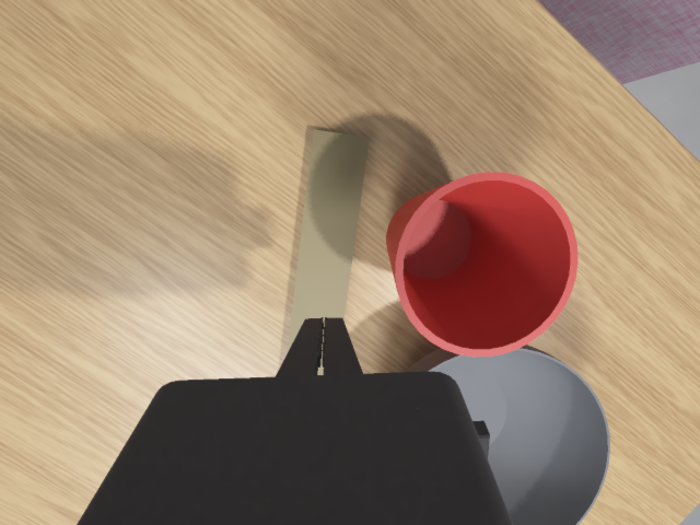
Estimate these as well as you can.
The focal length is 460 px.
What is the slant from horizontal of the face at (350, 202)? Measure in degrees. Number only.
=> 0
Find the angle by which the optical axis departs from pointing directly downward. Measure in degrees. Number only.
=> 12
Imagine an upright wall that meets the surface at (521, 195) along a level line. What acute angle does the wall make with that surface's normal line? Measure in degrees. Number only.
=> 82
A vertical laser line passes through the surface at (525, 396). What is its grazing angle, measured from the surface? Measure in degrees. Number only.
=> 53
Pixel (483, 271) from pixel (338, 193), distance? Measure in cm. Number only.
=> 8.4
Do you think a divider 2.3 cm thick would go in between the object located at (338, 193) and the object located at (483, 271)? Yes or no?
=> No.
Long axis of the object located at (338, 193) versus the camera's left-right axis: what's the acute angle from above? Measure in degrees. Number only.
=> 82
